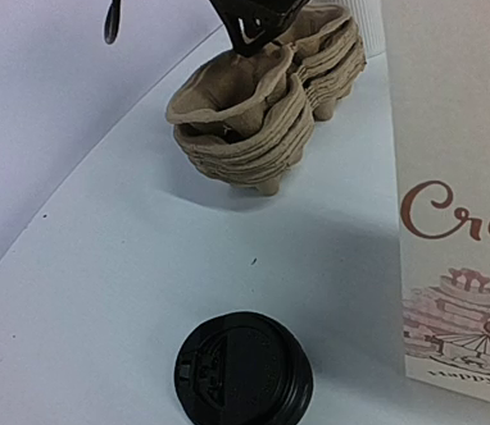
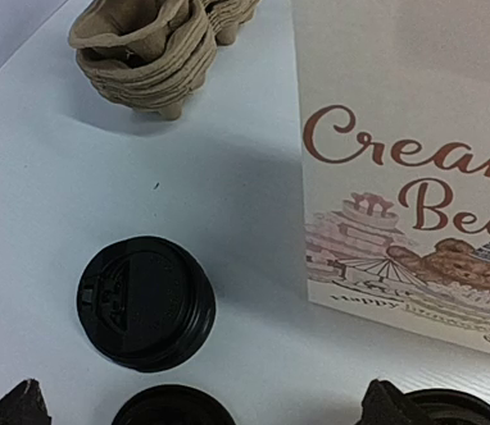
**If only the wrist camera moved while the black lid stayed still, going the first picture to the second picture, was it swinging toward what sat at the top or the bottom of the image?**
the bottom

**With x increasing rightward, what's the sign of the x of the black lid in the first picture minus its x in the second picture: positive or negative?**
positive

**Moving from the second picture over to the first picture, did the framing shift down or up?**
up

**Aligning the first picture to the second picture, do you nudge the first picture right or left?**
left

